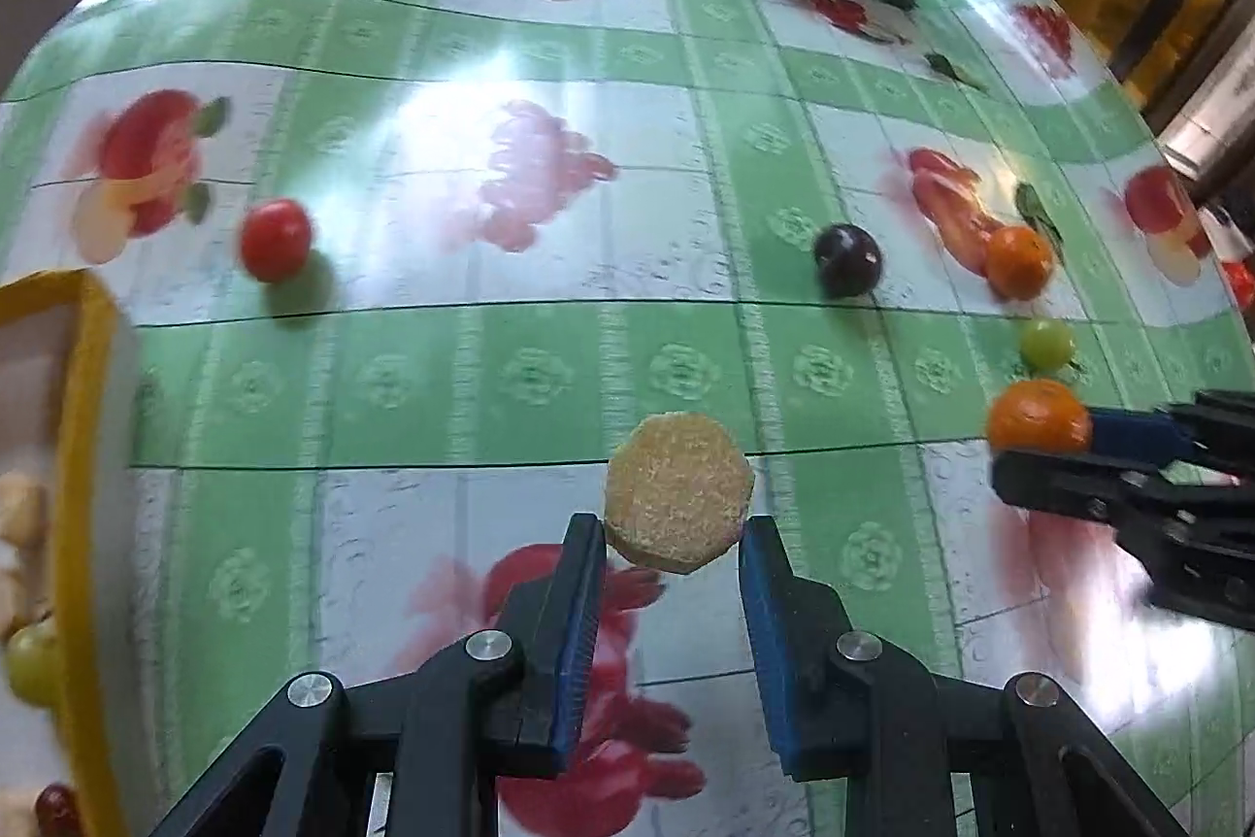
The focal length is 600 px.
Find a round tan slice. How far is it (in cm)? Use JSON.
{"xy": [678, 485], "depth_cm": 11.8}
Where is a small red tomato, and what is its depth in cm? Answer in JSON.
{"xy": [275, 234], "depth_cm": 17.2}
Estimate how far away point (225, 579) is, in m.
0.142
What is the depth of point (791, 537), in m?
0.182
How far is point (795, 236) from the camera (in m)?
0.240
